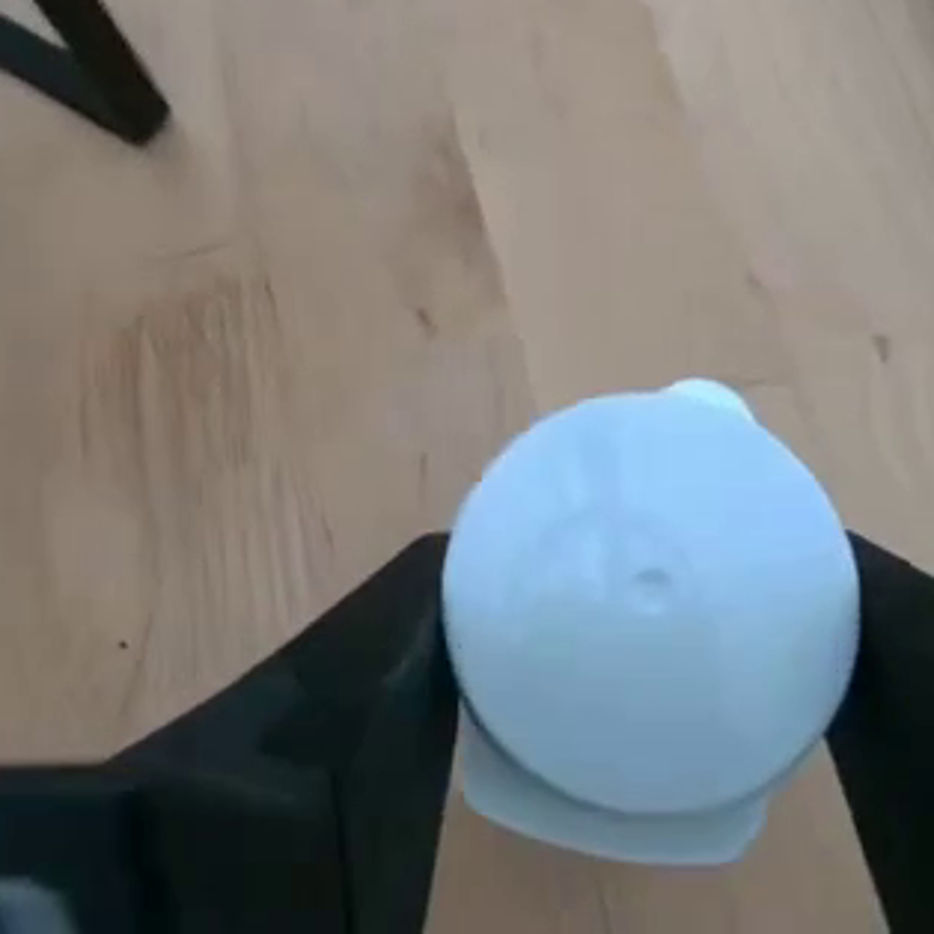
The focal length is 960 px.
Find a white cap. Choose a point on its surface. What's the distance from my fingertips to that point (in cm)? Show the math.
Where the fingertips would meet: at (625, 567), depth ≈ 10.9 cm
White cap: at (652, 605), depth ≈ 8.3 cm
Ahead = object depth − fingertip depth = 8.3 − 10.9 = -2.6 cm
Right of the fingertips ≈ 0.0 cm
Down from the fingertips ≈ -0.1 cm
Straight-line distance = √(ahead² + right² + down²) = √((-2.6)² + 0.0² + (-0.1)²) = 2.6 cm
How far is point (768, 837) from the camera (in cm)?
15.6
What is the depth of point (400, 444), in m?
0.181
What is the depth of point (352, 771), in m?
0.063
